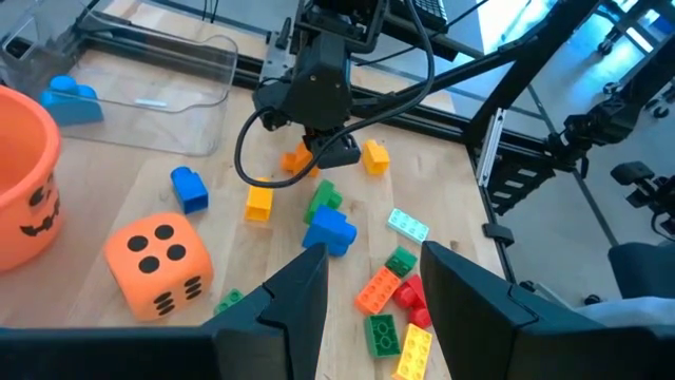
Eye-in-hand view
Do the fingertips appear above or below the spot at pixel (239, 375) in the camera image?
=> above
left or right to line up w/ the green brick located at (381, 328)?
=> right
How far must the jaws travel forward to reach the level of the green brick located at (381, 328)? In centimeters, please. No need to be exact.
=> 24 cm
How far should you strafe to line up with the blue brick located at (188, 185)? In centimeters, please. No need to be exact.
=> 20 cm to the left
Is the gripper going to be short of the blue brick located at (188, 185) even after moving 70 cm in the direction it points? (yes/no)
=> no
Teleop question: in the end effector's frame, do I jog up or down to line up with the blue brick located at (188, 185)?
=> down
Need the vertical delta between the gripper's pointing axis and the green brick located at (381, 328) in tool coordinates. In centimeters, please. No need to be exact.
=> 24 cm down
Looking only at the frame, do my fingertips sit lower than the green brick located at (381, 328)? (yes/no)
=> no
